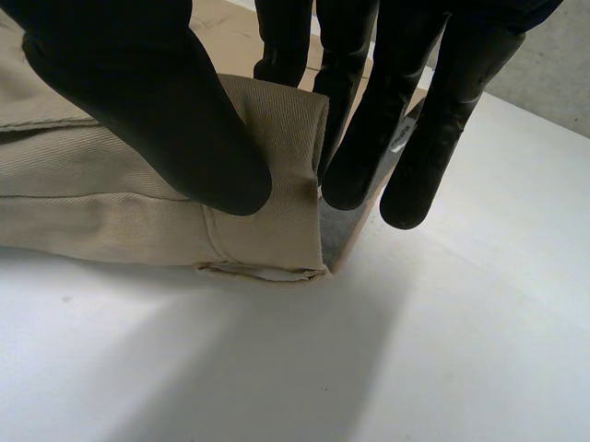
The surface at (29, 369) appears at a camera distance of 4.8 inches.
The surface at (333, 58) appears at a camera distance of 5.7 inches.
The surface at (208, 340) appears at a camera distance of 5.8 inches.
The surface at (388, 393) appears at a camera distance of 5.9 inches.
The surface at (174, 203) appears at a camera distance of 5.5 inches.
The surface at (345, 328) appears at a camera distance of 6.7 inches.
